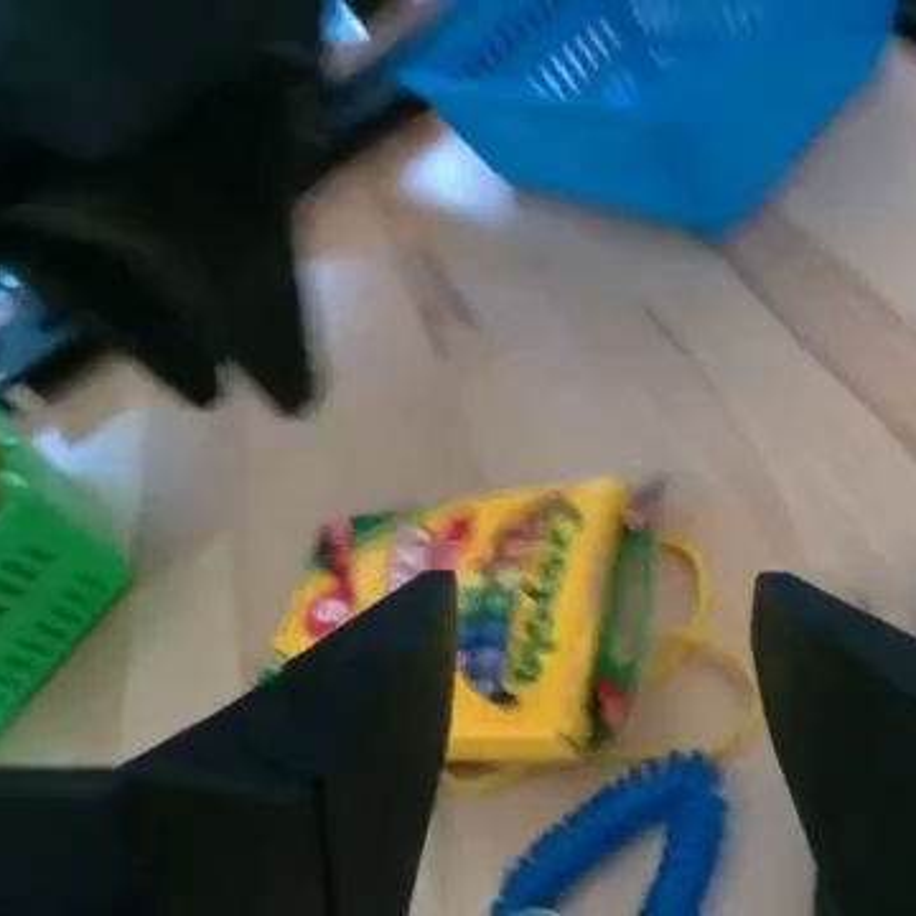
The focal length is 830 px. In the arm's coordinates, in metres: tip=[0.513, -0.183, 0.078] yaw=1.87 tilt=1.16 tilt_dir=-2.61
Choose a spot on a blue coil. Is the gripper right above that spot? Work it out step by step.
Blue coil: pixel (667, 792)
Spot straight below the gripper: (762, 808)
Error right in the image ≈ -0.016 m
Error up in the image ≈ 0.004 m
Image right, in the arm's axes = (cos(yaw), sin(yaw)) = (cos(1.87), sin(1.87)) = (-0.295, 0.956)
Image up, in the arm's axes = (-sin(yaw), cos(yaw)) = (-0.956, -0.295)
Move = error right × image right + error up × image up = -0.016 × (-0.295, 0.956) + 0.004 × (-0.956, -0.295) = (0.001, -0.016) m
Goal = tip + move = (0.513, -0.183) + (0.001, -0.016) = (0.514, -0.199) m
Distance to move = √(0.001² + (-0.016)²) = 0.016 m
Lined up (within 0.02 m)? 0.016 < 0.02, so yes
